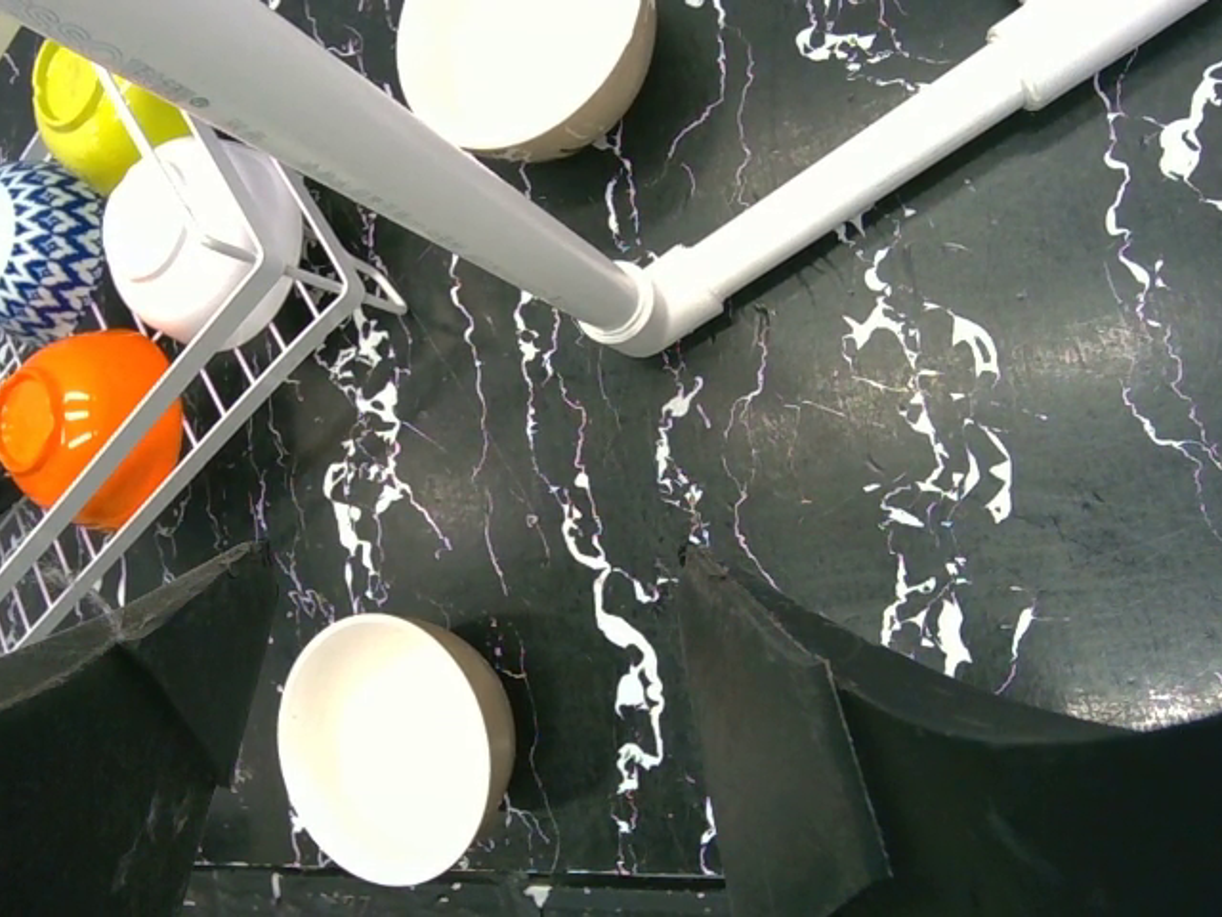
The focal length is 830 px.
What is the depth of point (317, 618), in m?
0.458
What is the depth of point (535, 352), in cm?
40.1
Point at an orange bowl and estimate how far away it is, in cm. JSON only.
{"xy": [69, 396], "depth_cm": 42.1}
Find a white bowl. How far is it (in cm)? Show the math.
Position in the image: (520, 71)
Opposite edges: (400, 80), (642, 80)
Size in the image = 642 - 400 = 242 px
Real size ≈ 10.8 cm
Depth = focal length · real size / size in the image = 830 · 10.8 / 242 = 37.0 cm
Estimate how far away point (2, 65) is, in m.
0.643
